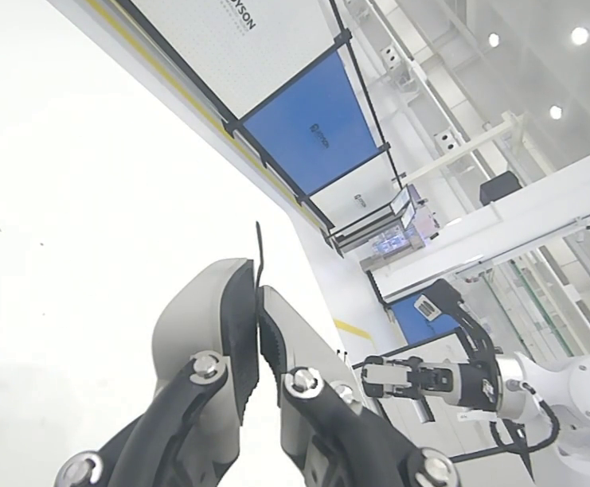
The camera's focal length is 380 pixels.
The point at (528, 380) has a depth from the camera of 1.3 feet.
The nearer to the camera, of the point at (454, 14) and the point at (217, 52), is the point at (217, 52).
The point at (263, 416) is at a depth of 1.1 feet.
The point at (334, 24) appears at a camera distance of 7.5 feet.
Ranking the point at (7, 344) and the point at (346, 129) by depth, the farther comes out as the point at (346, 129).
